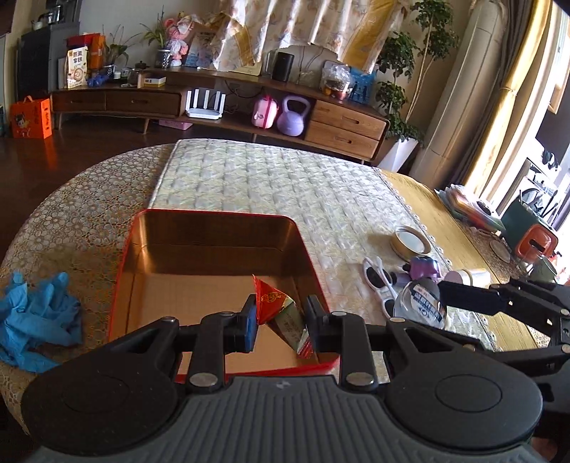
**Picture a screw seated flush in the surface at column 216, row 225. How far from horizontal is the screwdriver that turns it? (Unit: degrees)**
approx. 3°

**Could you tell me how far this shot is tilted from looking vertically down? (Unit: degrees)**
approx. 52°

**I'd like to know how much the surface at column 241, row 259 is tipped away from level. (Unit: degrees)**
approx. 7°

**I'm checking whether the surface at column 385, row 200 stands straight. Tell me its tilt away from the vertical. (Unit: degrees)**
approx. 90°

